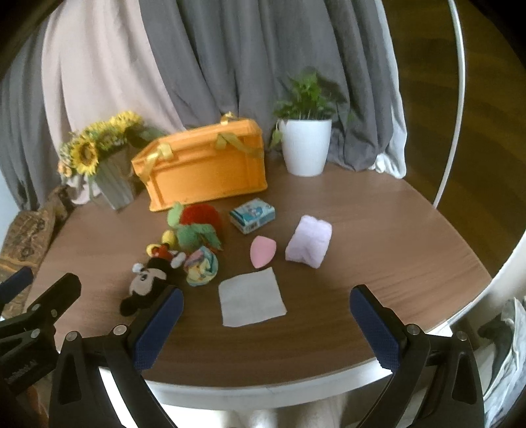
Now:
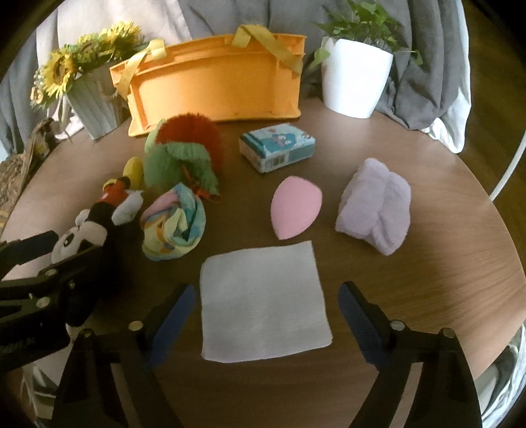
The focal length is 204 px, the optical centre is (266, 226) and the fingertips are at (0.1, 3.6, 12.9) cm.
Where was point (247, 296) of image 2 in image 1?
[242, 296]
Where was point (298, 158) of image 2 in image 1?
[265, 221]
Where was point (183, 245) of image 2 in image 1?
[210, 275]
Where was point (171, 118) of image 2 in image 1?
[187, 207]
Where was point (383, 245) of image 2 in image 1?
[312, 263]
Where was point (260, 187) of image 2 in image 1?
[244, 242]
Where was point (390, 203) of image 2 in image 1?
[314, 240]
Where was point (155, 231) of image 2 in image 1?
[196, 269]
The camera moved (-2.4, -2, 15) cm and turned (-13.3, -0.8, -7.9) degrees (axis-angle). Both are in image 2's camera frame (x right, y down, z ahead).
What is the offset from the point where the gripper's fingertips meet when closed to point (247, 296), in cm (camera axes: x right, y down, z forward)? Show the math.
Same point in image 1: (242, 296)
Lens distortion: small
Without the rotation = (242, 296) rotated by (13.3, 0.8, 7.9) degrees = (240, 243)
Disparity in y = 243 − 296 = -53 px
Pixels from centre = 243 − 226 = 17 px
Depth = (focal length × move down − pixels from centre × move ahead) ÷ disparity = (204 × (-2) − 17 × 15) ÷ (-53) = (-408 − 255) ÷ (-53) = -663 ÷ (-53) = 12.5 cm
Right of the camera ≈ -1.2 cm
Down from the camera ≈ 4.5 cm
Offset = (right, down, depth) − fingertips = (-1.2, 4.5, 12.5) − (0.1, 3.6, 12.9) = (-1.3, 0.9, -0.4) cm
Would closing now pinch that exact spot? yes
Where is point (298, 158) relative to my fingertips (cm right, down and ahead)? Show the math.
Same point in image 1: (265, 221)
Lens distortion: small
Without the rotation = (265, 221) rotated by (13.3, 0.8, 7.9) degrees = (272, 173)
Disparity in x = 272 − 298 = -26 px
Pixels from centre = 272 − 266 = 6 px
Depth = (focal length × move right − pixels from centre × move ahead) ÷ disparity = (204 × (-2.4) − 6 × 15) ÷ (-26) = (-489.6 − 90) ÷ (-26) = -579.6 ÷ (-26) = 22.3 cm
Right of the camera ≈ 3.7 cm
Down from the camera ≈ -7.8 cm
Offset = (right, down, depth) − fingertips = (3.7, -7.8, 22.3) − (0.1, 3.6, 12.9) = (3.6, -11.4, 9.4) cm
Would closing now pinch that exact spot? no
